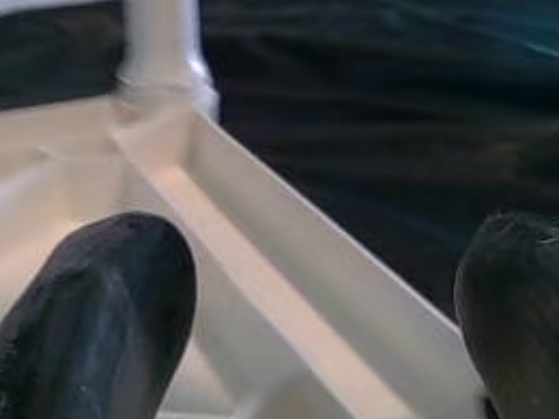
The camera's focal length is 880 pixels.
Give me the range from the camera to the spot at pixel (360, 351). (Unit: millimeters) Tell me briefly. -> 276 mm, roughly.
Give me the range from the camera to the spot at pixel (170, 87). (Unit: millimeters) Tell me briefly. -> 454 mm, roughly.
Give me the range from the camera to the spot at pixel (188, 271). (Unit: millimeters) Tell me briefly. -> 99 mm, roughly.
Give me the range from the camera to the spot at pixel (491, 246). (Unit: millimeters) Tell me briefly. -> 96 mm, roughly.
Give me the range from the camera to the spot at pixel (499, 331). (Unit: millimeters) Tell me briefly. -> 95 mm, roughly.
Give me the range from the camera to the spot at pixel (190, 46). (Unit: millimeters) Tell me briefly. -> 462 mm, roughly.
